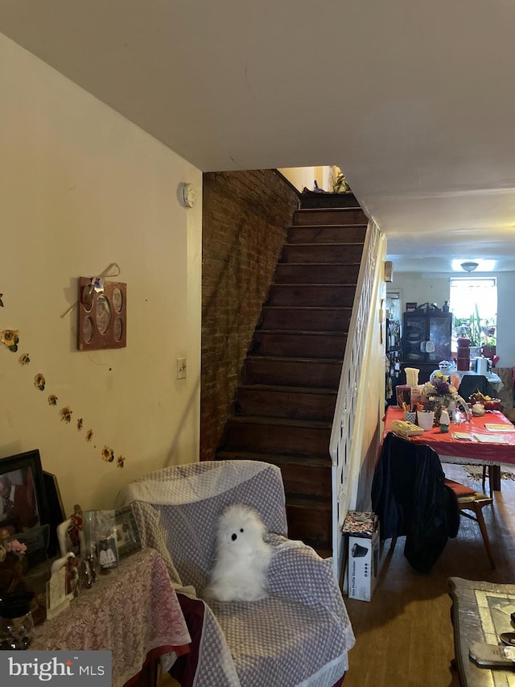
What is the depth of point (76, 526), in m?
1.77
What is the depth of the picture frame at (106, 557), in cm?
177.7
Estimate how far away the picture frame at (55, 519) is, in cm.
180.8
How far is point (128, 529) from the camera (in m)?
1.92
